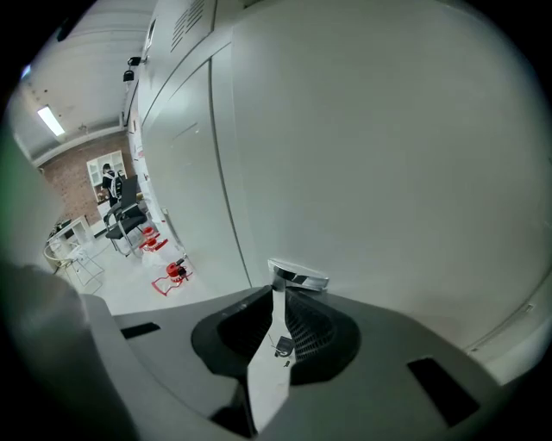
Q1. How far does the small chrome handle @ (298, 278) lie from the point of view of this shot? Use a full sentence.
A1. The z-distance from the camera to the small chrome handle @ (298, 278) is 0.11 m.

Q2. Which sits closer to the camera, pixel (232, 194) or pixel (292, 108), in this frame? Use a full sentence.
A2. Looking at pixel (232, 194) and pixel (292, 108), what sits nearer the lens is pixel (292, 108).

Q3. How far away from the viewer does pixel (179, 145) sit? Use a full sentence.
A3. In this image, the depth of pixel (179, 145) is roughly 0.13 m.

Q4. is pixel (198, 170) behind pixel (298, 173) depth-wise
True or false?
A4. True.

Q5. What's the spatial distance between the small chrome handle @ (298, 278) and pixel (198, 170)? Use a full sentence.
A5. The small chrome handle @ (298, 278) and pixel (198, 170) sit about 0.15 m from each other.

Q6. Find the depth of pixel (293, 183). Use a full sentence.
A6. The camera is separated from pixel (293, 183) by 0.09 m.

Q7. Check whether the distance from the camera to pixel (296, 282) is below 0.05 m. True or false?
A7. False.

